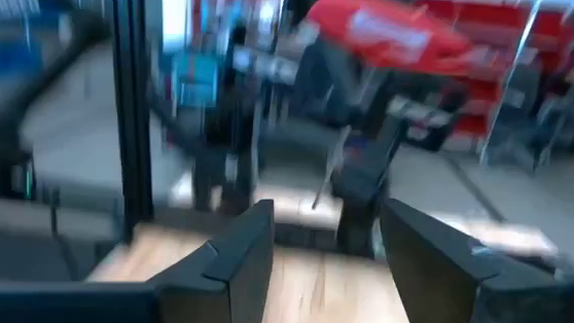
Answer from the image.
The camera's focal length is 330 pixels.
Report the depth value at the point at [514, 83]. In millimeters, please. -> 3032 millimeters.
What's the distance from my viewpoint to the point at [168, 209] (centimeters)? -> 58.2 centimeters.
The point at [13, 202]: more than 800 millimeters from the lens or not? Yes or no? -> No.
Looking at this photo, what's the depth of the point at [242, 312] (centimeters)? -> 7.2 centimeters.
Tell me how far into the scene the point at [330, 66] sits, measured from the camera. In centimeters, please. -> 21.8 centimeters.
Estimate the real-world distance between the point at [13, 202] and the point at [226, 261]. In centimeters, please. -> 69.0 centimeters.
